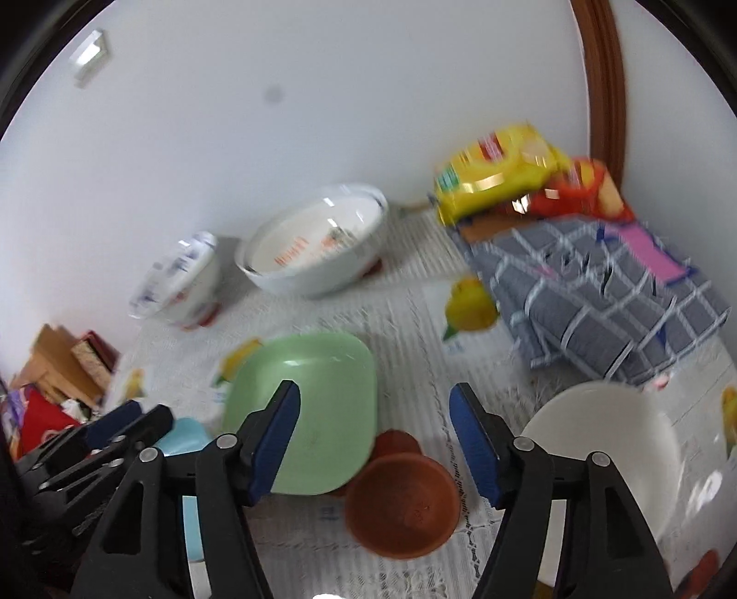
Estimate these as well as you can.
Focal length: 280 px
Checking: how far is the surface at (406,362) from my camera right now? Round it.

24 centimeters

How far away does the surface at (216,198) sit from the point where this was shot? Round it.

37 centimeters

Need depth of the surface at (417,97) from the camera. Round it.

31 centimeters

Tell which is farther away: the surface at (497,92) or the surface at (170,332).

the surface at (170,332)

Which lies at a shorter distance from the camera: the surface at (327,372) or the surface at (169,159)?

the surface at (327,372)

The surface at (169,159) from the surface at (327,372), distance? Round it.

41 centimeters

